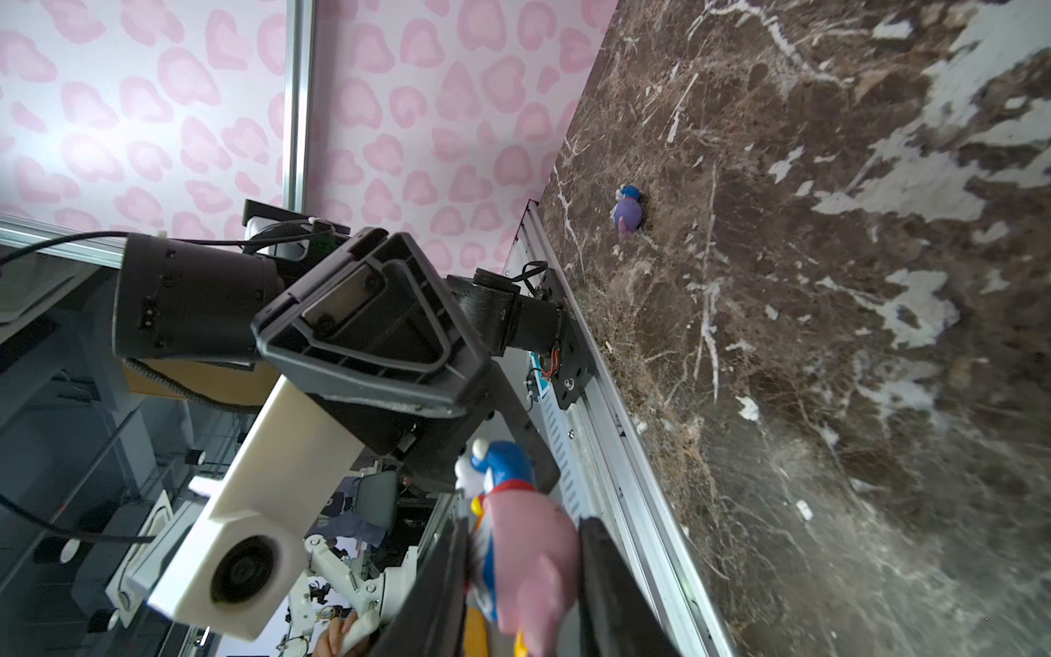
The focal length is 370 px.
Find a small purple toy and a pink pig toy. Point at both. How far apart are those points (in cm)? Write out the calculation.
Small purple toy: pixel (625, 213), depth ~ 34.8 cm
Pink pig toy: pixel (523, 571), depth ~ 7.7 cm
Offset in the image plane ~ 18.0 cm
Depth offset = 34.8 - 7.7 = 27.1 cm
Distance = sqrt(offset in the image plane**2 + depth offset**2) = sqrt(18.0**2 + 27.1**2) = 32.5 cm
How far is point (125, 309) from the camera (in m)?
0.16
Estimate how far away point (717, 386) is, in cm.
24.8
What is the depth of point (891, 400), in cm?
16.4
